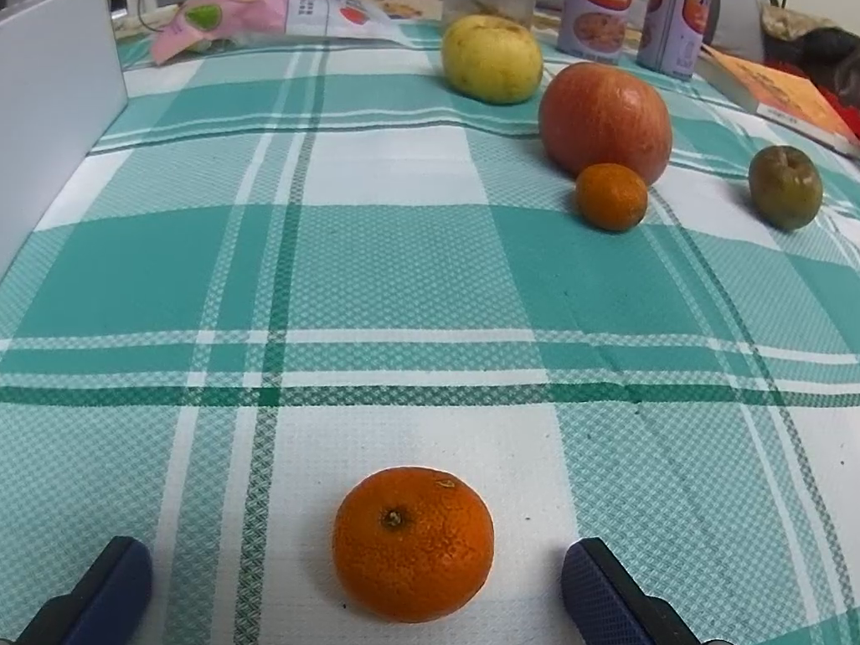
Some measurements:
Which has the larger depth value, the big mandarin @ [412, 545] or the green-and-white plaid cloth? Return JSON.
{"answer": "green-and-white plaid cloth"}
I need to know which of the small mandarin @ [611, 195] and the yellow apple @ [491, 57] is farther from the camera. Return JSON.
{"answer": "yellow apple"}
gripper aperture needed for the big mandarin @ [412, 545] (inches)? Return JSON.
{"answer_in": 1.3}
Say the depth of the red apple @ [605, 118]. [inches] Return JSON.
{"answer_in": 7.2}
